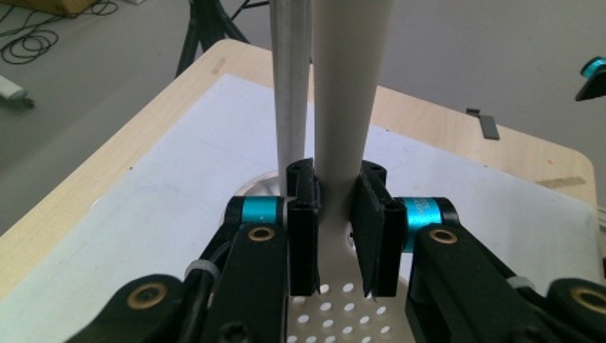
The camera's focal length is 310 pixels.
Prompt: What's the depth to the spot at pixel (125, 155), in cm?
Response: I'd say 39.2 cm.

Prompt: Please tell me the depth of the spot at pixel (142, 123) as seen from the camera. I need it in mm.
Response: About 427 mm from the camera.

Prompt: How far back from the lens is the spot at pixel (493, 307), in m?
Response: Somewhere near 0.049 m.

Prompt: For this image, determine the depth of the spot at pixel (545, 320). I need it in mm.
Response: 53 mm, roughly.

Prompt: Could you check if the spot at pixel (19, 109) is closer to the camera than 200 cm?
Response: Yes

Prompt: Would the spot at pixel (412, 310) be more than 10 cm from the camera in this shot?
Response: No

